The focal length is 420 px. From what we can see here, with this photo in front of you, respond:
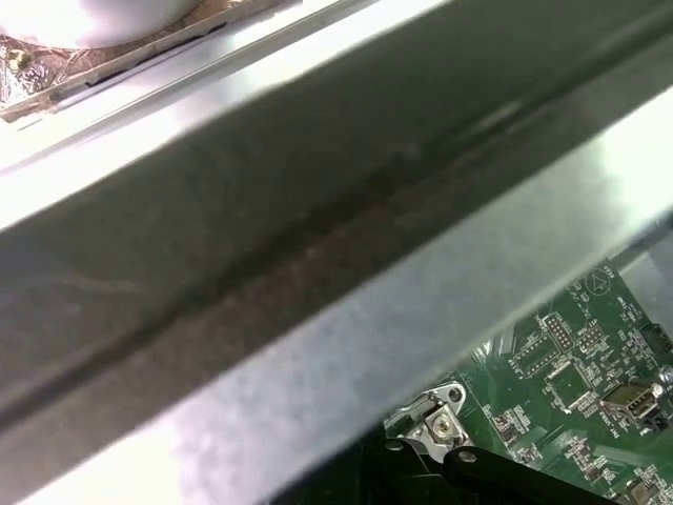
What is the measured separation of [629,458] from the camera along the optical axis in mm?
179

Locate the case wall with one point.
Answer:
(315, 230)

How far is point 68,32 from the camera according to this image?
18.8 cm

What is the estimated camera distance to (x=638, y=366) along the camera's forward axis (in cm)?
18.6

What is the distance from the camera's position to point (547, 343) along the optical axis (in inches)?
7.18

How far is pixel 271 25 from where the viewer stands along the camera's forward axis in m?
0.201

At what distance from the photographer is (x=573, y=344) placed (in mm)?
184

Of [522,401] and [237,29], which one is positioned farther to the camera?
[237,29]

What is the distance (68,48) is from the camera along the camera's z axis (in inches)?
7.55

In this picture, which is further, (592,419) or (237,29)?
(237,29)

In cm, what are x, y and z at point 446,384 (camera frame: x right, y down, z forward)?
(4.6, 5.3, 17.3)

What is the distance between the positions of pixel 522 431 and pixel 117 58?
249mm

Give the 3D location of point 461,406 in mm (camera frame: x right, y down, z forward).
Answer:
(52, 62, 174)

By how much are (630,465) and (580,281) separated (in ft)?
0.267

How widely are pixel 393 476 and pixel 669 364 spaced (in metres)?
0.145

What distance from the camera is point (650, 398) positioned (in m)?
0.170
